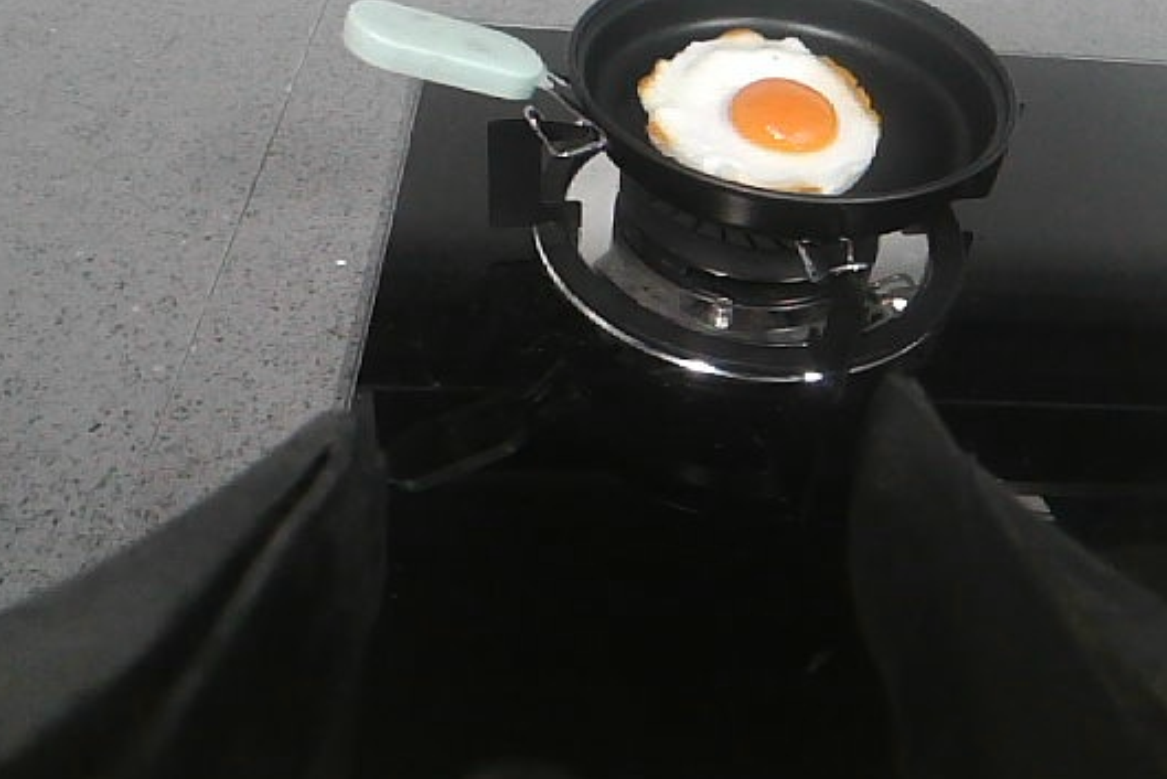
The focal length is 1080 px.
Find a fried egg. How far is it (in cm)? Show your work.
Location: (759, 111)
Endpoints: (638, 87), (879, 131)
Span in the image = sqrt((879 - 638)^2 + (131 - 87)^2) = 245 px
True span ≈ 9.1 cm
Depth = focal length * true span / span in the image = 1080 * 9.1 / 245 = 40.1 cm
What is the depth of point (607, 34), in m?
0.421
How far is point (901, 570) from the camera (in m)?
0.109
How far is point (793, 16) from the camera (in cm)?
46.4
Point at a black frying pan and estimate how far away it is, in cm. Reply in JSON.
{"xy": [936, 82], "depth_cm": 43.1}
